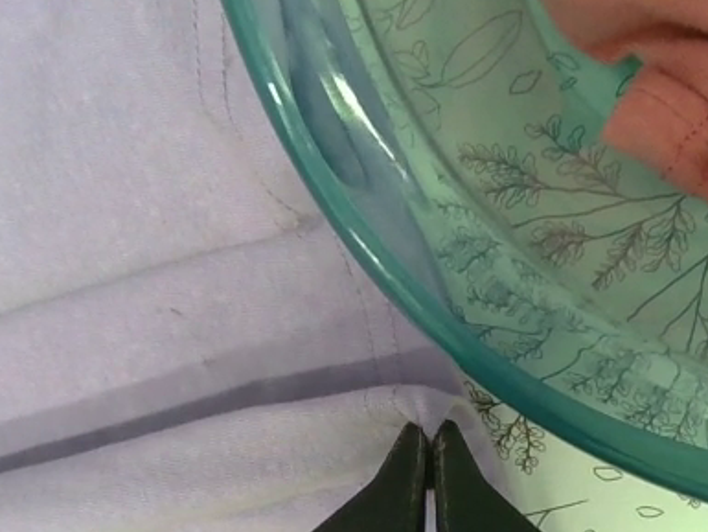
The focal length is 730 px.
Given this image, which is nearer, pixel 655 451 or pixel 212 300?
pixel 655 451

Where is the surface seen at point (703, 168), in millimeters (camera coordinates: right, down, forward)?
(60, -17, 120)

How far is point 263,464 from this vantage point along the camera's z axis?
179mm

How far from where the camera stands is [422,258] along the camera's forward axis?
0.540ft

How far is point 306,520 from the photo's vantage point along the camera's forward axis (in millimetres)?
186

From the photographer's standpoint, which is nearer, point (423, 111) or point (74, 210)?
point (423, 111)

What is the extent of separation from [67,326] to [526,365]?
0.122m

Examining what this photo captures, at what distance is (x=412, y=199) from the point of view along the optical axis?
16.3 centimetres

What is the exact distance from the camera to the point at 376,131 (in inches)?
6.17

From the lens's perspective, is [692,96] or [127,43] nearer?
[692,96]

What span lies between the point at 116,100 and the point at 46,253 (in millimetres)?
45

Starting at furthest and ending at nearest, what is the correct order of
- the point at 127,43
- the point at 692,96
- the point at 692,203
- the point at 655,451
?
the point at 127,43 > the point at 692,203 > the point at 692,96 > the point at 655,451

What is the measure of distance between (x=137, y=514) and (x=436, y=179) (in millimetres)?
119

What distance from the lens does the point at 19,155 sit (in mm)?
189

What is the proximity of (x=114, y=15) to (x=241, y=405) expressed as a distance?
0.317ft

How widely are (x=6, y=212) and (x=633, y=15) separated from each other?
6.12 inches

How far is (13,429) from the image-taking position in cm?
21.7

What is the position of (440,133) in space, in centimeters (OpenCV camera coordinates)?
(1.9, -2.8, 15.9)

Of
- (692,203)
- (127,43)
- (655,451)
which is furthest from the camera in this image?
(127,43)

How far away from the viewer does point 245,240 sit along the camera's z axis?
0.587 feet

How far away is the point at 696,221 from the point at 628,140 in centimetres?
4.1

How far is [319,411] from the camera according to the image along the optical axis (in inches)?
6.80

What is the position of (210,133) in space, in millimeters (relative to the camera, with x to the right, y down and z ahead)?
(-32, -30, 174)
